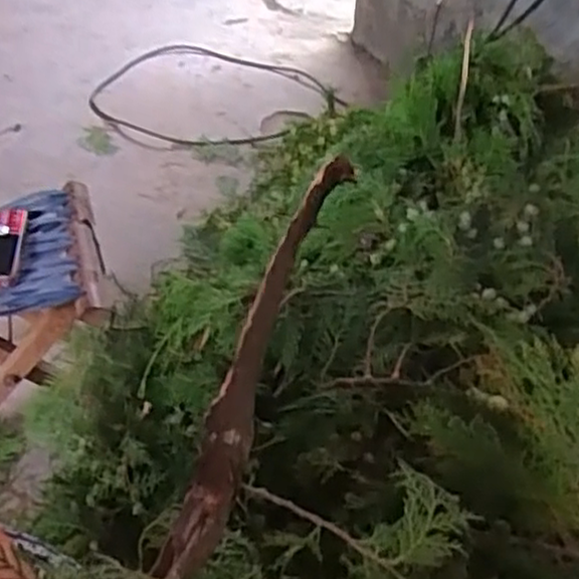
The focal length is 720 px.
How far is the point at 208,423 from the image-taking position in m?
0.800

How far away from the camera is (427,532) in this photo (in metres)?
0.349

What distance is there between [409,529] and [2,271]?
1.902ft

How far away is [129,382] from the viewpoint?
2.662 feet

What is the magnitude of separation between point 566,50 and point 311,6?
84.5 centimetres

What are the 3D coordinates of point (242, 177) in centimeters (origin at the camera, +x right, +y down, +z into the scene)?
(-8.8, -20.9, 133.6)

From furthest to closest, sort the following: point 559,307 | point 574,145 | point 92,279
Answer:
1. point 574,145
2. point 559,307
3. point 92,279

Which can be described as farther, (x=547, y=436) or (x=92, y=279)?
(x=92, y=279)

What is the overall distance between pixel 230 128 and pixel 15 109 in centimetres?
44.6

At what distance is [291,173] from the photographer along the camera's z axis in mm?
1267

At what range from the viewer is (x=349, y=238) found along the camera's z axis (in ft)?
2.805

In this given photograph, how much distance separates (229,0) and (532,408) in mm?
1653

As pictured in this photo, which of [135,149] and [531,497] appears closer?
[531,497]

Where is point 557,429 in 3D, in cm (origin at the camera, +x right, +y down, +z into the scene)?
(17.8, 9.3, 48.8)

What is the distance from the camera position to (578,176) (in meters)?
0.959

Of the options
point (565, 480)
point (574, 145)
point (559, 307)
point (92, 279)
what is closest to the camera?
point (565, 480)

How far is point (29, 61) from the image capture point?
1.604 metres

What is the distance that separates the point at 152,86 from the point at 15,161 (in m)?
0.368

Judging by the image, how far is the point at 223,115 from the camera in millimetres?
1476

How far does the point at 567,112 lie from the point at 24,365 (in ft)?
2.716

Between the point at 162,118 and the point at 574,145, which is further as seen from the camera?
the point at 162,118

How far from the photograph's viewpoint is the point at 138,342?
801 mm

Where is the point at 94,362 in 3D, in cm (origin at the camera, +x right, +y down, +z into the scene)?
(-22.5, 8.4, 82.0)
